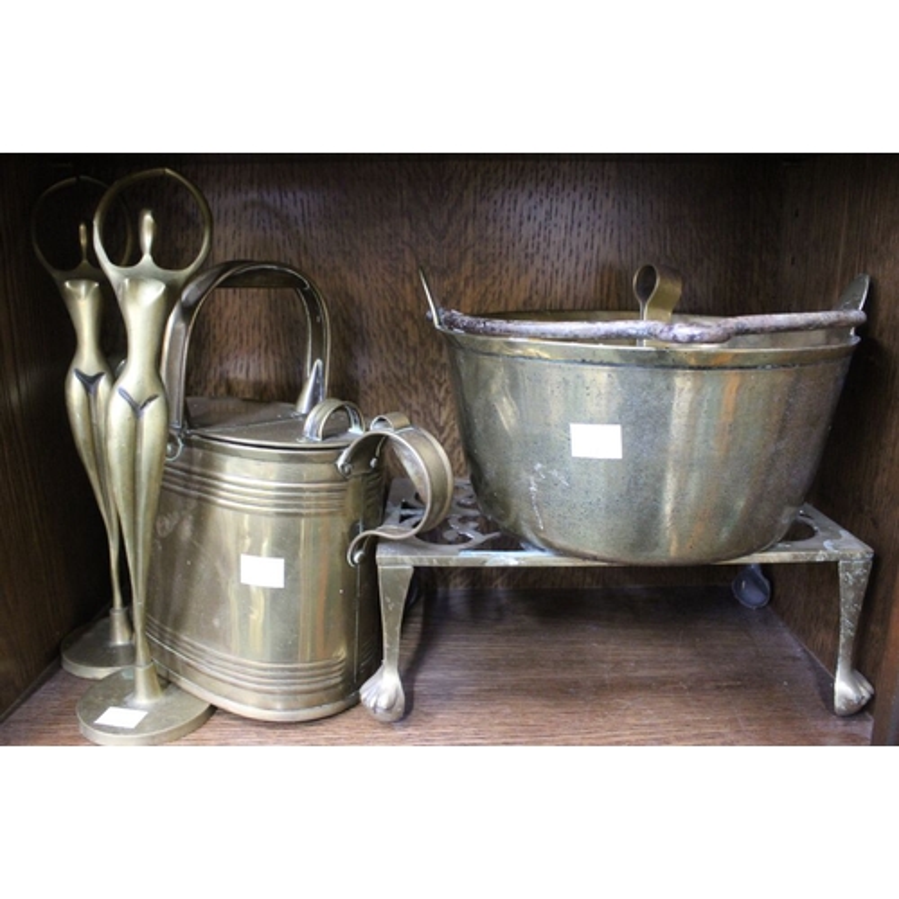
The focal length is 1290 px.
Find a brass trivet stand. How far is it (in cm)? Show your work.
Location: (513, 554)
Endpoints: (380, 576), (865, 587)
Span in pixels = √((865 - 380)² + (587 - 576)²) = 485 px
Physical span ≈ 34.0 cm
Distance = focal length · physical span / span in pixels = 1290 · 34.0 / 485 = 90.4 cm
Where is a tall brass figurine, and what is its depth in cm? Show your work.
Location: (142, 482)
Endpoints: (137, 741), (153, 169)
Span in pixels = √((153 - 137)² + (741 - 169)²) = 572 px
Physical span ≈ 37.8 cm
Distance = focal length · physical span / span in pixels = 1290 · 37.8 / 572 = 85.2 cm
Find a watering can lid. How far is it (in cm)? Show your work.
Location: (268, 425)
Endpoints: (189, 416), (358, 434)
Span in pixels = √((358 - 189)² + (434 - 416)²) = 170 px
Physical span ≈ 12.0 cm
Distance = focal length · physical span / span in pixels = 1290 · 12.0 / 170 = 91.1 cm
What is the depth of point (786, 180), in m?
1.05
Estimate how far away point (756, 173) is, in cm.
105.3
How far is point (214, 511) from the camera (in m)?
0.89
